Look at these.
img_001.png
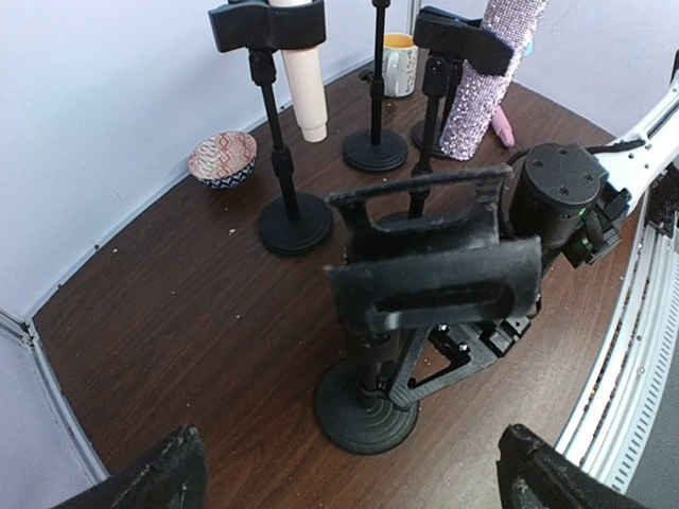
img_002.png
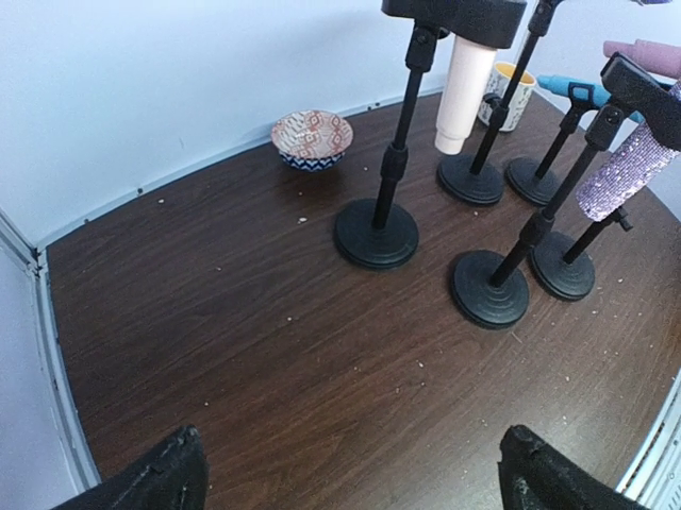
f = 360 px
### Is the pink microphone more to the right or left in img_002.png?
right

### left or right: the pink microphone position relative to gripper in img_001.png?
right

